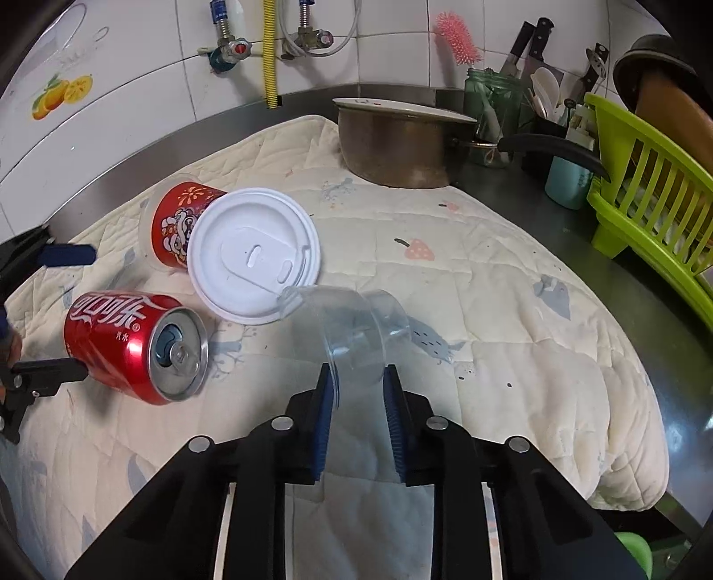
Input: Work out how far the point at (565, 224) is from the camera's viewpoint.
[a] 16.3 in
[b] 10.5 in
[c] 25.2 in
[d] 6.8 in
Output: [b]
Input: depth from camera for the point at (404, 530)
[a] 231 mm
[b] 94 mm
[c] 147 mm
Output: [b]
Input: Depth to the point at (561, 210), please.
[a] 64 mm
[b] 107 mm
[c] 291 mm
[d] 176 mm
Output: [c]
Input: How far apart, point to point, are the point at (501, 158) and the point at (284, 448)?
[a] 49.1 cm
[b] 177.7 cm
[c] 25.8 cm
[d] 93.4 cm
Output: [a]
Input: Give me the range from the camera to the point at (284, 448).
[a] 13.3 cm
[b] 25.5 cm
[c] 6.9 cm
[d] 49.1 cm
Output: [c]
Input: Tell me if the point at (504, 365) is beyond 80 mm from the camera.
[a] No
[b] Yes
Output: [b]
